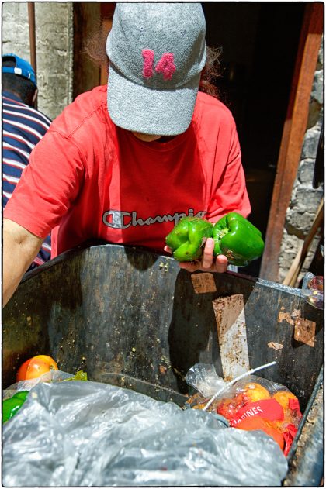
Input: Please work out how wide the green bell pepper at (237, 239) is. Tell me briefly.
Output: Looks like 8.7cm.
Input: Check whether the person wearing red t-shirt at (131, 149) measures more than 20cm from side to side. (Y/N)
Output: Y.
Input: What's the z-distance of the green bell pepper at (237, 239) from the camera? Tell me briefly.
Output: Maybe 118.7cm.
